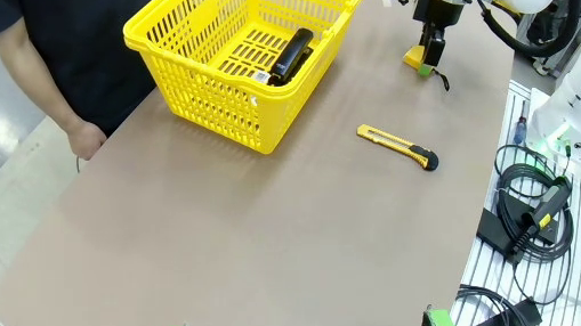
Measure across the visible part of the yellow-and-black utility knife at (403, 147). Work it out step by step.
True span ≈ 14.4 cm
Edge pixels: (360, 125), (437, 164)
Span in pixels = √((437 − 360)² + (164 − 125)²) = 86 px
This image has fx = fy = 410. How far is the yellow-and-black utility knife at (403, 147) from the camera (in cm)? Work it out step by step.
Distance from the camera = focal length × true span / span in pixels = 410 × 14.4 / 86 = 68.7 cm
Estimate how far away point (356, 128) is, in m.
0.68
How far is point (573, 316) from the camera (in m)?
0.69
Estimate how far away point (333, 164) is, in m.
0.64
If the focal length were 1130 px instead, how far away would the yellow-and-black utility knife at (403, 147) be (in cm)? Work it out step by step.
Distance from the camera = focal length × true span / span in pixels = 1130 × 14.4 / 86 = 189.2 cm
